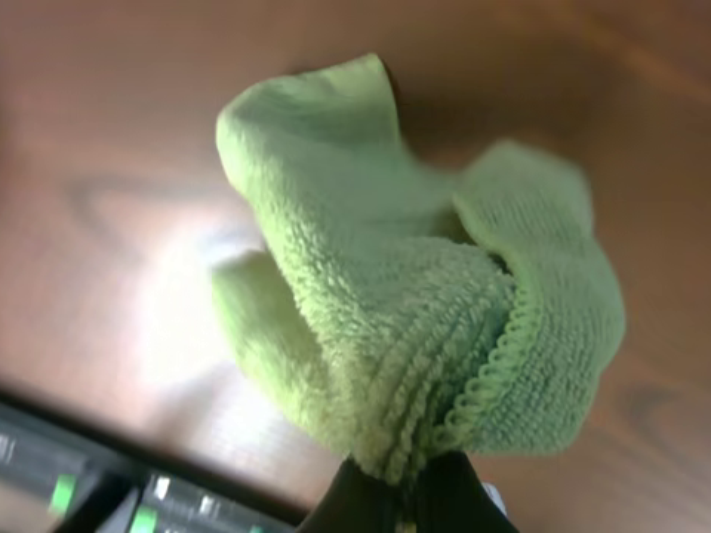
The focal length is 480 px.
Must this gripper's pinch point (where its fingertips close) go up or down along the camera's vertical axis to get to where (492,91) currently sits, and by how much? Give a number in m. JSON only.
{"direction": "up", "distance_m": 0.149}

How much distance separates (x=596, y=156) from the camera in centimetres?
30.3

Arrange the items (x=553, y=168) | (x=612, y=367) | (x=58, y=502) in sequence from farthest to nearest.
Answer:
(x=58, y=502), (x=612, y=367), (x=553, y=168)

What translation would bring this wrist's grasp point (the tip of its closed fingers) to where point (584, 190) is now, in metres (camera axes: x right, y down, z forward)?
(0.143, -0.085, 0.210)

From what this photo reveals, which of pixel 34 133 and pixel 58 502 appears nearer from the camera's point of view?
pixel 34 133

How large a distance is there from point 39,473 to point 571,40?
488 millimetres

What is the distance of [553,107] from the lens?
301 millimetres

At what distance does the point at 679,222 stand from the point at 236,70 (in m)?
0.313

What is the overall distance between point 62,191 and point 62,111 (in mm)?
55

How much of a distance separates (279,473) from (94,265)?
0.207 metres

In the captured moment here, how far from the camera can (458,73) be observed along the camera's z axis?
30.6cm

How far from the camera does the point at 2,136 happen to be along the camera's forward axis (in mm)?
356

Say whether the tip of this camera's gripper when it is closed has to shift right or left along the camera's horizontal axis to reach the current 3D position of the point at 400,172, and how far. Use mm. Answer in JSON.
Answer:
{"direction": "right", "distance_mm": 22}

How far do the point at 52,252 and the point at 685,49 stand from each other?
0.454 meters

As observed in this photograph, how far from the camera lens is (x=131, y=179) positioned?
349 mm

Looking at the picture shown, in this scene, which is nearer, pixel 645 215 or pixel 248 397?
pixel 645 215

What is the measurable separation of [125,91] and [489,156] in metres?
0.250

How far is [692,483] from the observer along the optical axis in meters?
0.334

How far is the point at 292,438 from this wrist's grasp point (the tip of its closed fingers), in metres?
0.297

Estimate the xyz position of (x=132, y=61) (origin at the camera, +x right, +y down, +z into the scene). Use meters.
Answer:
(-0.148, -0.138, 0.334)

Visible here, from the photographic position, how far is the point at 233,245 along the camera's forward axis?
0.348 meters

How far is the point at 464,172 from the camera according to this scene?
316mm

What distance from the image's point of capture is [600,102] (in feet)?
0.973

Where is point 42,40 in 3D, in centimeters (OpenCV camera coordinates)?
(-20.9, -15.2, 33.9)

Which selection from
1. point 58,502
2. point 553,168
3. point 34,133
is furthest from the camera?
point 58,502

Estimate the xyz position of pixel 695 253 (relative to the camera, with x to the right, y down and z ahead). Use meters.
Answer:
(0.230, -0.009, 0.304)

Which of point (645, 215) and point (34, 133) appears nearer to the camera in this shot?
point (645, 215)
